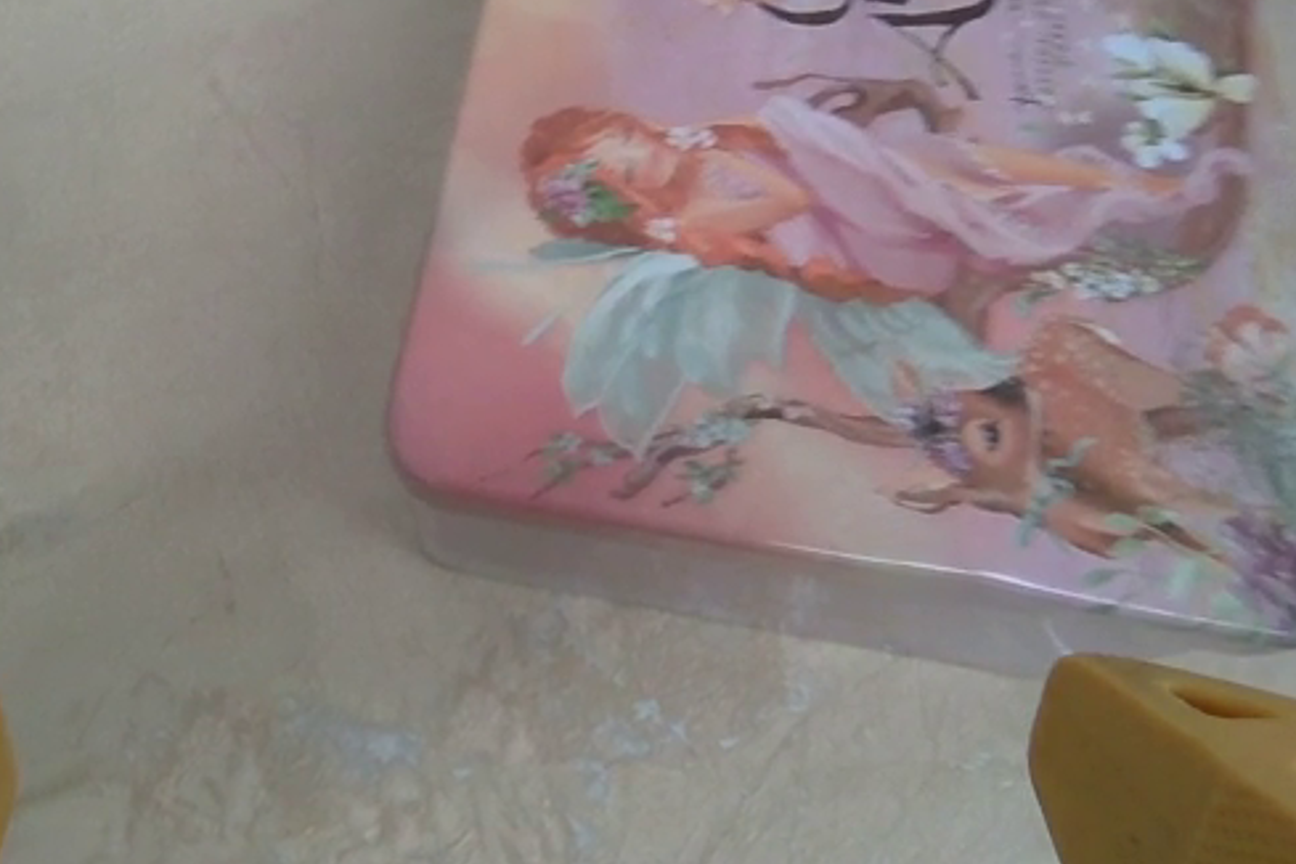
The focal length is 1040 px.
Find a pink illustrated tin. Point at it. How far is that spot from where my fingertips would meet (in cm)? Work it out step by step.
Where the fingertips would meet: at (524, 724), depth ~ 9.3 cm
Pink illustrated tin: at (883, 181), depth ~ 21.7 cm
Ahead = object depth - fingertip depth = 21.7 - 9.3 = 12.4 cm
Right of the fingertips ~ 7.8 cm
Down from the fingertips ~ -6.8 cm
Total distance = sqrt(ahead**2 + right**2 + down**2) = sqrt(12.4**2 + 7.8**2 + (-6.8)**2) = 16.2 cm
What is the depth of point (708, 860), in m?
0.240
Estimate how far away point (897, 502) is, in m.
0.189
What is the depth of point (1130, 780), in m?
0.080
